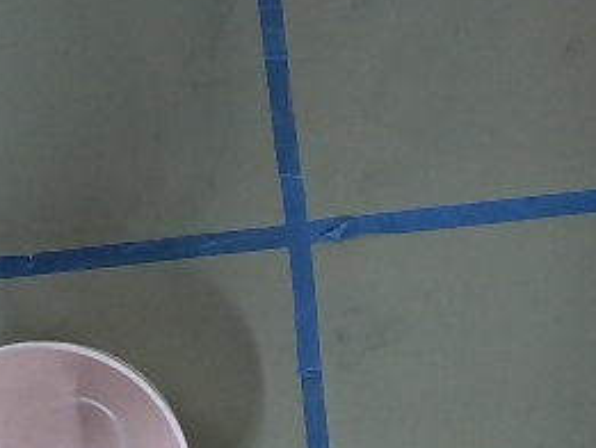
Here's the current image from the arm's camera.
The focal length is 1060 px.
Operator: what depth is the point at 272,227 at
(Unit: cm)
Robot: It's roughly 46.3 centimeters from the lens.
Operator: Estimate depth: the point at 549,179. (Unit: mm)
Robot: That's 460 millimeters.
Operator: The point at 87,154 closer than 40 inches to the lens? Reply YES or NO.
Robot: YES.
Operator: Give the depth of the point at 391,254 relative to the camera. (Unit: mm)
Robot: That's 463 millimeters.
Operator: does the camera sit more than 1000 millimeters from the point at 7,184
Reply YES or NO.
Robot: NO.
